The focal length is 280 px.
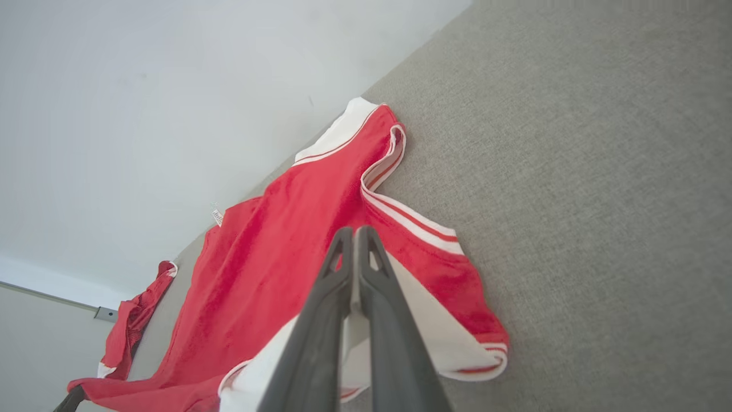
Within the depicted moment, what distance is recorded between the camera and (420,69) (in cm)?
32.1

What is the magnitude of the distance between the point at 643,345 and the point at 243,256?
362 mm

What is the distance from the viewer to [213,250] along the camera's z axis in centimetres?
40.1

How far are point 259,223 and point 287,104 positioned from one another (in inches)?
12.71

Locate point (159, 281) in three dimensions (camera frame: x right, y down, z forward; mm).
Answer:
(-414, 109, 542)

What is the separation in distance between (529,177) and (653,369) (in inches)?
4.38

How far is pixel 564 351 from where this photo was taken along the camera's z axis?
4.99 inches

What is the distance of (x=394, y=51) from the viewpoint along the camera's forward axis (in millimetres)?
499

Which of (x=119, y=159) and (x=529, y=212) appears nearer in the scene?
(x=529, y=212)

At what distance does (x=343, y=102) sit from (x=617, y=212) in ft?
1.731

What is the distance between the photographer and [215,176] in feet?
2.267

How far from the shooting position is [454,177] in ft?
0.675

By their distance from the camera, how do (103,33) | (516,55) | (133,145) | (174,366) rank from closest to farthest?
(516,55)
(174,366)
(103,33)
(133,145)

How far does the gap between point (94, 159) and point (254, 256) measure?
0.632 meters

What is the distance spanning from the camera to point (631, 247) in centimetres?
12.5

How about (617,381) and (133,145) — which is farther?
(133,145)

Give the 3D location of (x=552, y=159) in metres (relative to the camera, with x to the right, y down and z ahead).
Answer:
(0.112, -0.041, 0.167)

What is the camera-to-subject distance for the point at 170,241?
0.870 m

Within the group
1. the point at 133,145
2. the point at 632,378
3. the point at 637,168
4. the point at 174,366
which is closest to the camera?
the point at 632,378

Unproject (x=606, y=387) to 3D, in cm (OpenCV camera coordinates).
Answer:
(10.2, 6.8, 11.3)

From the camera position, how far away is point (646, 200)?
0.422 feet

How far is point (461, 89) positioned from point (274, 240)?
0.814ft

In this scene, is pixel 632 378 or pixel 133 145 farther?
pixel 133 145
